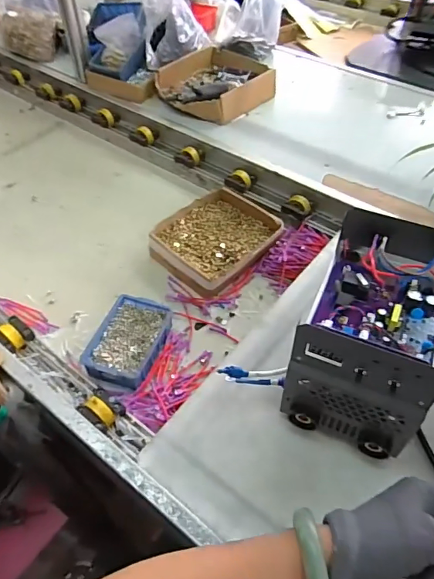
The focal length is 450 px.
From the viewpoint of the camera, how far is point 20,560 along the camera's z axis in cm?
84.1

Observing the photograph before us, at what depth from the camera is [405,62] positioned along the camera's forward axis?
124.1cm

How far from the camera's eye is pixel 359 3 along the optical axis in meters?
1.656

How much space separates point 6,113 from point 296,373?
116.0 centimetres

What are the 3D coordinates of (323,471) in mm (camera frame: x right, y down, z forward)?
(135, 230, 567)

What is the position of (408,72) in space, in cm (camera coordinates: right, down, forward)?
(51.7, -58.6, 120.8)

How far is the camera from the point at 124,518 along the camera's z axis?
1.088m

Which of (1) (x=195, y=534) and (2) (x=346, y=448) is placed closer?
(1) (x=195, y=534)

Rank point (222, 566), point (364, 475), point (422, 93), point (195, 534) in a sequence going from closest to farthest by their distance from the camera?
point (222, 566) → point (195, 534) → point (364, 475) → point (422, 93)

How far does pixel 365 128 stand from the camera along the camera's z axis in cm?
104.4

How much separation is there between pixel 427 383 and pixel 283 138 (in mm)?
722

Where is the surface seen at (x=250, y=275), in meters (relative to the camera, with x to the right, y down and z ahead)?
(0.064, -0.026, 0.854)

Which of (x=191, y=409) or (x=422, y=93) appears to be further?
(x=422, y=93)

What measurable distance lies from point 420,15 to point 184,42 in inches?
24.49

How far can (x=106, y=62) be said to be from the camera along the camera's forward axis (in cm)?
113.5

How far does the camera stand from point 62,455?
3.522ft

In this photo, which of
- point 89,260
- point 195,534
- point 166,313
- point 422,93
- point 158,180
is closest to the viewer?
point 195,534

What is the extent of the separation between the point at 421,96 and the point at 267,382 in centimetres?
93.1

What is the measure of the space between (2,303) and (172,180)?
17.46 inches

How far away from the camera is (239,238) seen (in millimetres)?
877

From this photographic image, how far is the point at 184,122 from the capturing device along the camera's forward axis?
3.517 ft

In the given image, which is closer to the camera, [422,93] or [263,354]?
[263,354]

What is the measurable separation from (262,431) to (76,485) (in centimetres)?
69.0
